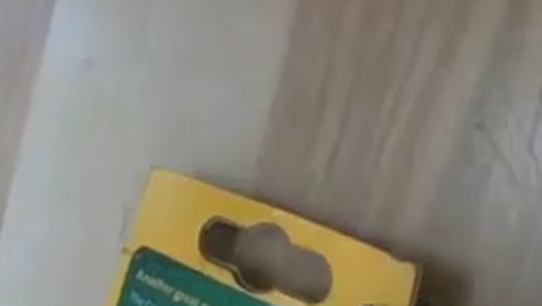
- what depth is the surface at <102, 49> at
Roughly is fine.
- 18 cm
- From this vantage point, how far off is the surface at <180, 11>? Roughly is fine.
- 16 cm
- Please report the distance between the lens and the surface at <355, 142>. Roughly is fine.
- 12 cm
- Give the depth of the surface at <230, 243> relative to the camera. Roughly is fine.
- 13 cm
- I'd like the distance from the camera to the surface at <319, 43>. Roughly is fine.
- 13 cm
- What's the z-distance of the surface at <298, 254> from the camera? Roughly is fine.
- 12 cm
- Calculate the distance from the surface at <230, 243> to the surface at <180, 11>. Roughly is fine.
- 6 cm
